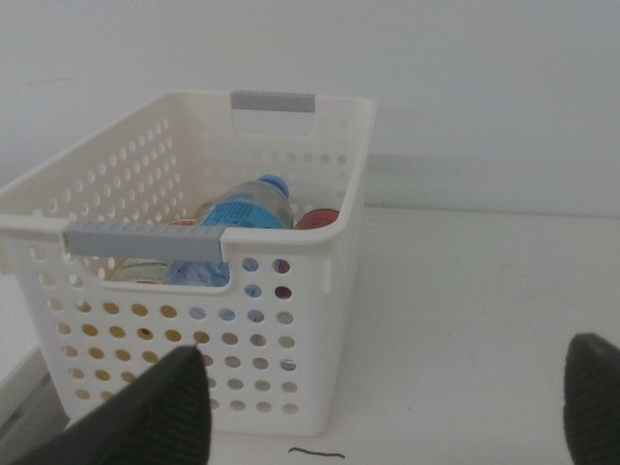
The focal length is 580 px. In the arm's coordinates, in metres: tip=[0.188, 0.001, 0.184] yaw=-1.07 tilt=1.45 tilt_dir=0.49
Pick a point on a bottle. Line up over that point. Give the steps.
Bottle: pixel (252, 207)
Where the gripper would land: below the image
Offset right in the image ≈ -0.075 m
Offset up in the image ≈ 0.257 m
Image right, in the arm's axes = (cos(yaw), sin(yaw)) = (cos(-1.07), sin(-1.07)) = (0.480, -0.877)
Image up, in the arm's axes = (-sin(yaw), cos(yaw)) = (0.877, 0.480)
Move = offset right × image right + offset up × image up = -0.075 × (0.480, -0.877) + 0.257 × (0.877, 0.480) = (0.189, 0.189) m
Goal = tip + move = (0.188, 0.001) + (0.189, 0.189) = (0.377, 0.190) m
Distance to move = √(0.189² + 0.189²) = 0.267 m
Already lined up (within 0.02 m)? 0.267 ≥ 0.02, so no
